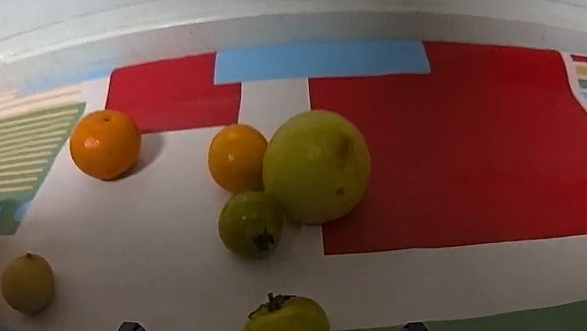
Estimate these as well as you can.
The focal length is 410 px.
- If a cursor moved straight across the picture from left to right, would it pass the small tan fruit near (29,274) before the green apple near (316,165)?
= yes
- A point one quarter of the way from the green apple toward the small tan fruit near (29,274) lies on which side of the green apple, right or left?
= left
